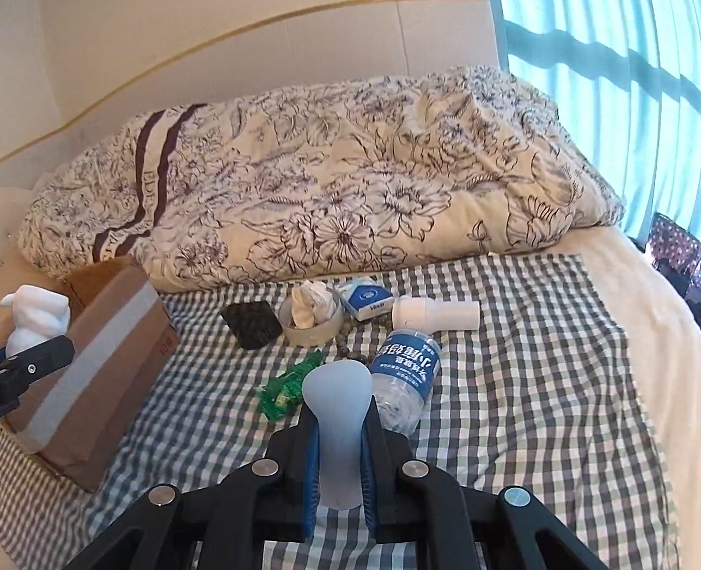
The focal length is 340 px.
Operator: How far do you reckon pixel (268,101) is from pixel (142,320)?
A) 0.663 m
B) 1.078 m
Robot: A) 0.663 m
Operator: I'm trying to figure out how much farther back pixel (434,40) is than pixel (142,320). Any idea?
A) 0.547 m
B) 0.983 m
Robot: A) 0.547 m
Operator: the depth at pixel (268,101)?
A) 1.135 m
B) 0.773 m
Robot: B) 0.773 m
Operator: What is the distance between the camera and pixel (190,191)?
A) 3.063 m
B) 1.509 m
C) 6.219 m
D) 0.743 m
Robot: D) 0.743 m
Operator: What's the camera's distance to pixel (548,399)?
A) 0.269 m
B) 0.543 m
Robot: A) 0.269 m
